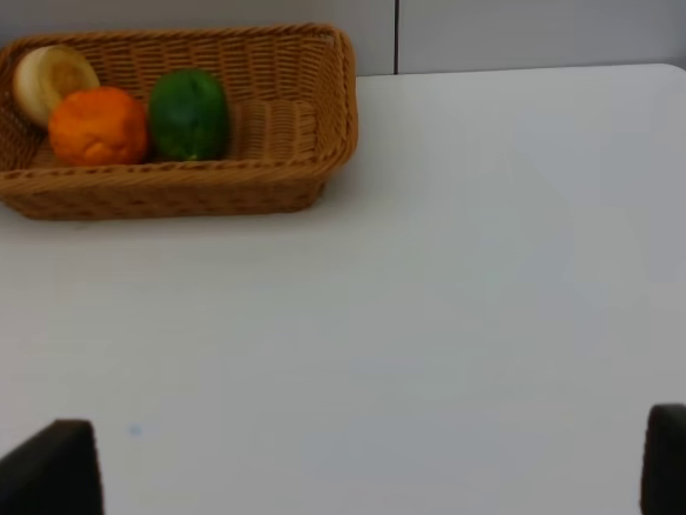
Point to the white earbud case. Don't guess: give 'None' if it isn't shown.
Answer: None
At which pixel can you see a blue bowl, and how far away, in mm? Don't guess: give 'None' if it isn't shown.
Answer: None
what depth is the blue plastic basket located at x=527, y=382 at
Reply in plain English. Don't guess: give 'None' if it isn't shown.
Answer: None
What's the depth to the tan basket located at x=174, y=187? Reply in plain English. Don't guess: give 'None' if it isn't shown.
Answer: The tan basket located at x=174, y=187 sits about 503 mm away.
